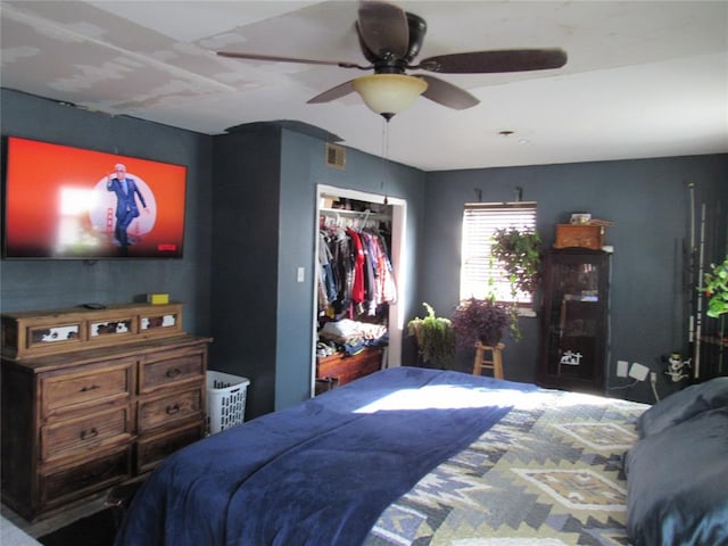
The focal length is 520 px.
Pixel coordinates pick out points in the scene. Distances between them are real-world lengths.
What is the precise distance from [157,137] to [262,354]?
1598 millimetres

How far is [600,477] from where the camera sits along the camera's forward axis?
1.75 meters

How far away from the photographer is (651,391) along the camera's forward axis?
427cm

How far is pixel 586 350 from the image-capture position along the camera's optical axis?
428cm

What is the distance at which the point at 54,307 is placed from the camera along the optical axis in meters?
2.94

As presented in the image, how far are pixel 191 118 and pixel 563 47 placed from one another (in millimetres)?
2262

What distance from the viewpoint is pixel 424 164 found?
4816 mm

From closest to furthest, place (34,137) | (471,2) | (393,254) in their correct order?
(471,2), (34,137), (393,254)

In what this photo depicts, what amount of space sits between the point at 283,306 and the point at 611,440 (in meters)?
2.18

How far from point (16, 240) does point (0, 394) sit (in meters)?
0.79

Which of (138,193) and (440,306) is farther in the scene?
(440,306)

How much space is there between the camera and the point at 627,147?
3840 mm

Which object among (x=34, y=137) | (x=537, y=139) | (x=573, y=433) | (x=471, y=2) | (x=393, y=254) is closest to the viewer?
(x=471, y=2)

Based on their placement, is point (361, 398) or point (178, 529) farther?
point (361, 398)

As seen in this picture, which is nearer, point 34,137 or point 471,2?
point 471,2

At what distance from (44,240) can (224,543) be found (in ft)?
6.53

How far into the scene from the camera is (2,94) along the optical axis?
2668 mm

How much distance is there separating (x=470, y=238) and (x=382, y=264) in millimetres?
944

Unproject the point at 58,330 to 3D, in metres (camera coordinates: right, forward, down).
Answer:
(-1.59, 2.72, 0.30)

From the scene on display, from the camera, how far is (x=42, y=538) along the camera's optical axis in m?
2.39

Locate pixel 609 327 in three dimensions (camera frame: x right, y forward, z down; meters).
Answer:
(2.06, 4.39, 0.45)

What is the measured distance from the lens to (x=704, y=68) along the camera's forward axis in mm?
2174

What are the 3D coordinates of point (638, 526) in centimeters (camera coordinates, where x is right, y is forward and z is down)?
(70, 133, 65)
